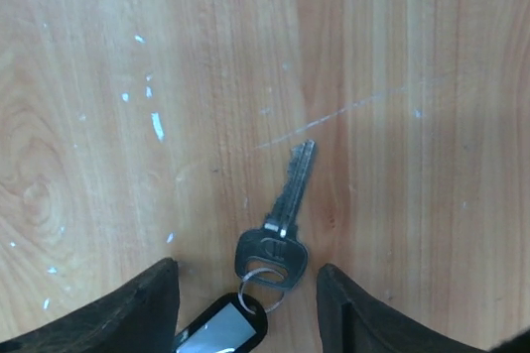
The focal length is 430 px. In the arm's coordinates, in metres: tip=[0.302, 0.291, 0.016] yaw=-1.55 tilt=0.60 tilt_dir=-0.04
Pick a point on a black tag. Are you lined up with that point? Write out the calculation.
Black tag: at (228, 329)
Spot straight below the gripper: (246, 267)
Gap right in the picture ≈ -0.007 m
Gap up in the picture ≈ -0.023 m
Picture right, in the arm's axes = (cos(yaw), sin(yaw)) = (cos(-1.55), sin(-1.55)) = (0.021, -1.000)
Picture up, in the arm's axes = (-sin(yaw), cos(yaw)) = (1.000, 0.021)
Move = gap right × picture right + gap up × picture up = -0.007 × (0.021, -1.000) + (-0.023) × (1.000, 0.021) = (-0.023, 0.007) m
New position = tip + move = (0.302, 0.291) + (-0.023, 0.007) = (0.279, 0.298) m
Length of the move = √((-0.023)² + 0.007²) = 0.024 m
Lined up (within 0.02 m)? 0.024 ≥ 0.02, so no
